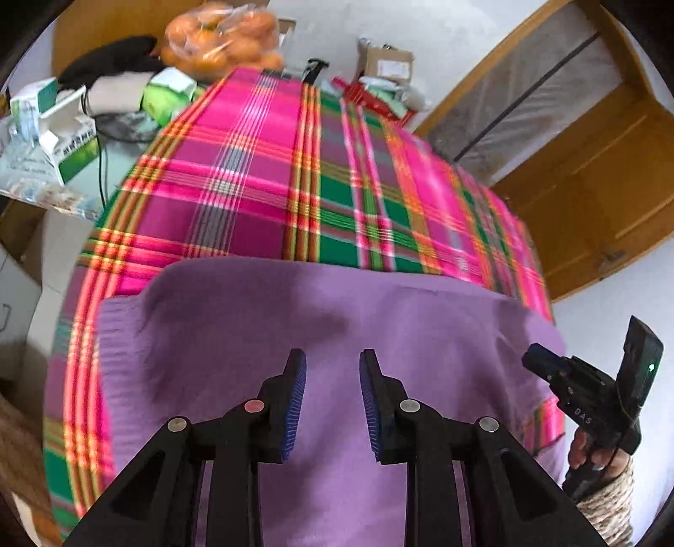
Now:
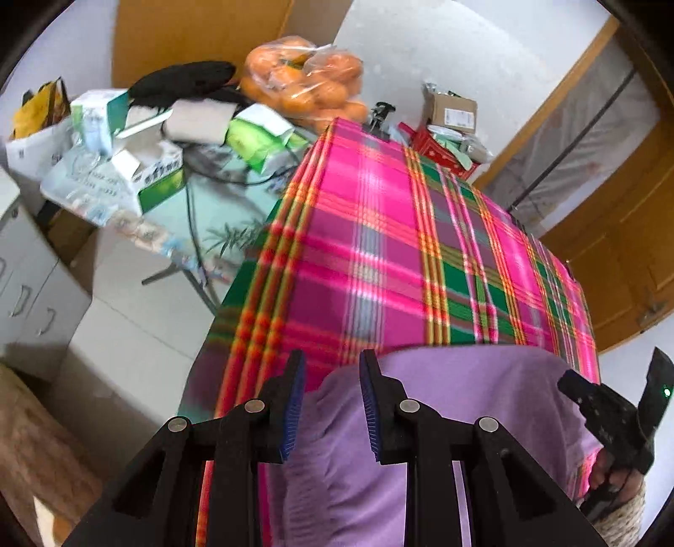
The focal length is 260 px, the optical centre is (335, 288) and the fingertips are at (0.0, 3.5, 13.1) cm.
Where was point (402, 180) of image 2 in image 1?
[291, 109]
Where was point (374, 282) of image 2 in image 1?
[230, 194]
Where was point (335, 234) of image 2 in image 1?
[198, 158]
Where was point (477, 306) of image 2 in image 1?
[363, 218]
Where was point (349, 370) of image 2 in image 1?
[172, 266]
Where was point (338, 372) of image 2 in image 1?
[163, 269]
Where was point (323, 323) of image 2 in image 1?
[170, 233]
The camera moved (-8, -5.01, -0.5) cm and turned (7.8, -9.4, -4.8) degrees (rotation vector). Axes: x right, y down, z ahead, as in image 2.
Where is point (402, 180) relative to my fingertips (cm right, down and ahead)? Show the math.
Match in image 1: (291, 109)
Lens distortion: too large to triangulate
Depth by eye: about 31.2 cm
Right of the camera: about 8.7 cm
Down from the camera: about -14.2 cm
From the fingertips = (right, down, depth) - fingertips = (8.7, -14.2, 31.2) - (0.0, 3.5, 13.1) = (8.7, -17.7, 18.1) cm
If I closed now, would that point be between the fingertips? no
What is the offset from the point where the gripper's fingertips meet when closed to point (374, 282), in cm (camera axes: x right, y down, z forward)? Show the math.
Match in image 1: (230, 194)
Lens distortion: too large to triangulate
Depth by eye: about 21.4 cm
Right of the camera = (x - centre x) * depth / focal length = (374 - 335) * 21.4 / 260 = 3.2 cm
Down from the camera = (y - centre y) * depth / focal length = (282 - 288) * 21.4 / 260 = -0.5 cm
From the fingertips = (right, down, depth) - fingertips = (3.2, -0.5, 21.4) - (0.0, 3.5, 13.1) = (3.2, -4.0, 8.3) cm
If I closed now, would that point be between the fingertips? no
